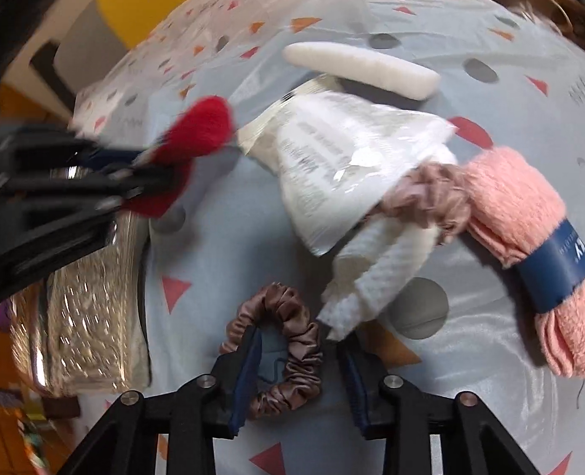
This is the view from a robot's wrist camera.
Q: Is it point (167, 70) or point (145, 244) that's closer to the camera?
A: point (145, 244)
Q: Is it point (196, 220) or point (298, 467) that's closer to the camera?
A: point (298, 467)
Q: Is it point (266, 340) or point (183, 401) that's closer to the camera?
A: point (183, 401)
Q: Where along the depth axis is point (348, 467), counting from the camera, in cm?
A: 9.4
Q: how far between point (298, 467) and point (196, 220)
In cm, please.
A: 18.1
Q: What's the distance between point (183, 401) and point (266, 340), in cm?
A: 6.9
